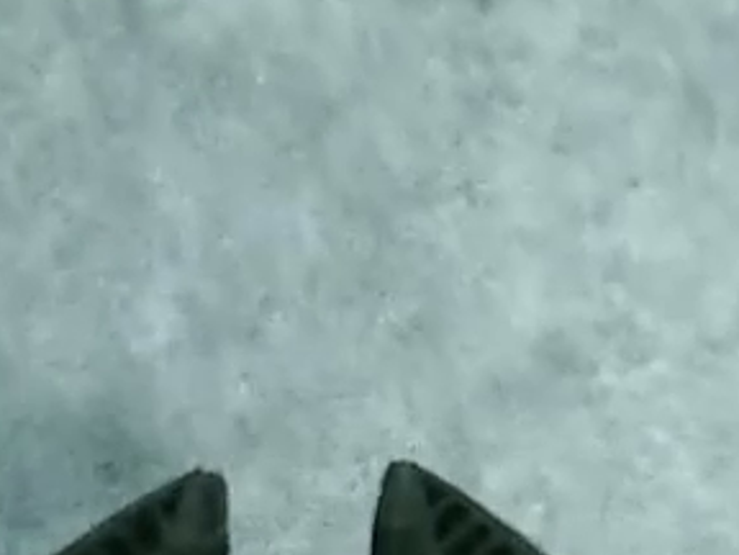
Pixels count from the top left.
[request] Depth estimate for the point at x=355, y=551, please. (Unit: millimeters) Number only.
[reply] 162
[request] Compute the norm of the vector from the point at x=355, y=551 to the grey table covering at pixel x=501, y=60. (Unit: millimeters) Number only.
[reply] 71
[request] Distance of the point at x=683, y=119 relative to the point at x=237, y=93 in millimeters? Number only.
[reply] 62
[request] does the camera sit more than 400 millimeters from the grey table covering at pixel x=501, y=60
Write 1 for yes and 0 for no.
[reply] 0
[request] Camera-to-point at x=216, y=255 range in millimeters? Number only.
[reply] 154
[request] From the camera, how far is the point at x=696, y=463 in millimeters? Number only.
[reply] 170
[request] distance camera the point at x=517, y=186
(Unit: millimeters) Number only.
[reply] 161
